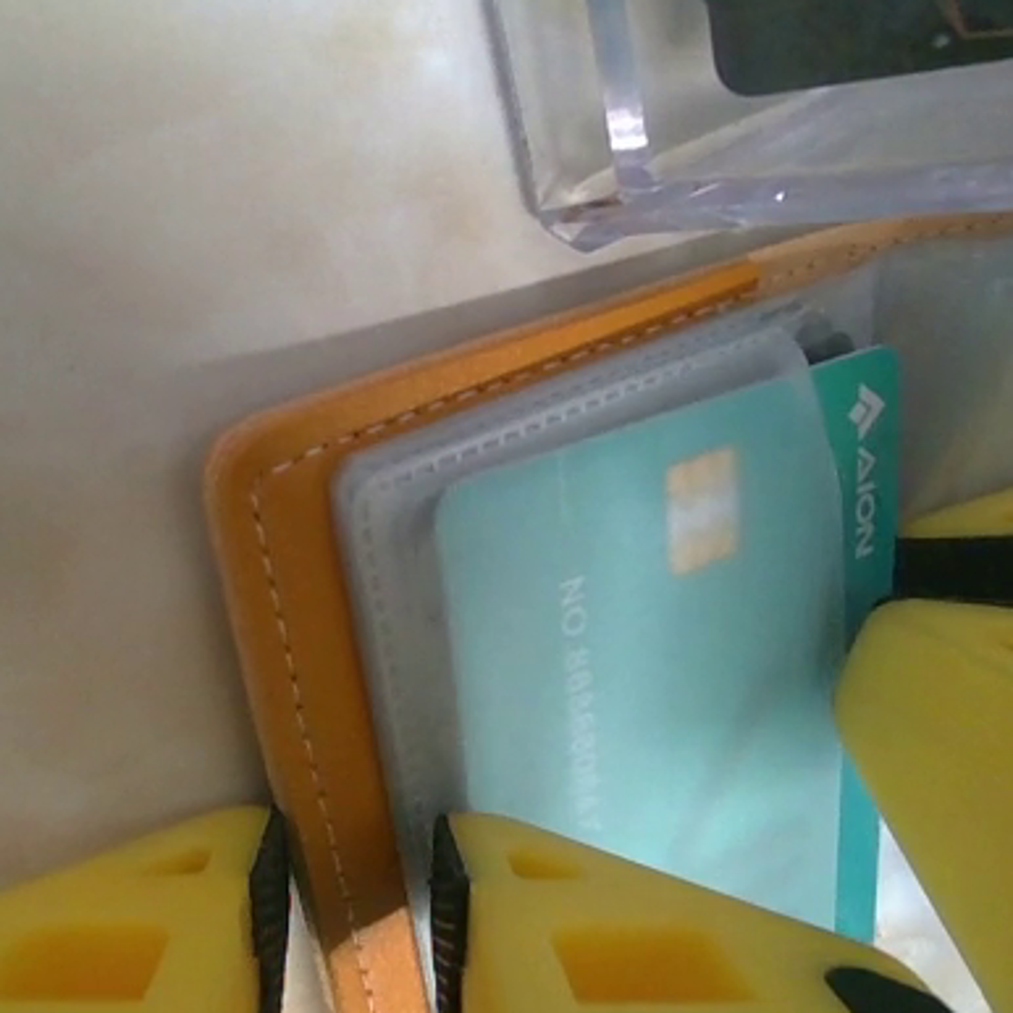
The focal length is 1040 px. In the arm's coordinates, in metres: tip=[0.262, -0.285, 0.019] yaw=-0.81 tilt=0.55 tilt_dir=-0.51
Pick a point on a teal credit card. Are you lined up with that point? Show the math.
Teal credit card: at (662, 586)
Where the gripper would land: (364, 860)
Error right in the picture ≈ 0.028 m
Error up in the picture ≈ 0.023 m
Picture right, in the arm's axes = (cos(yaw), sin(yaw)) = (cos(-0.81), sin(-0.81)) = (0.689, -0.724)
Picture up, in the arm's axes = (-sin(yaw), cos(yaw)) = (0.724, 0.689)
Move = error right × picture right + error up × picture up = 0.028 × (0.689, -0.724) + 0.023 × (0.724, 0.689) = (0.036, -0.004) m
Goal = tip + move = (0.262, -0.285) + (0.036, -0.004) = (0.298, -0.289) m
Distance to move = √(0.036² + (-0.004)²) = 0.036 m
Lined up (within 0.02 m)? 0.036 ≥ 0.02, so no
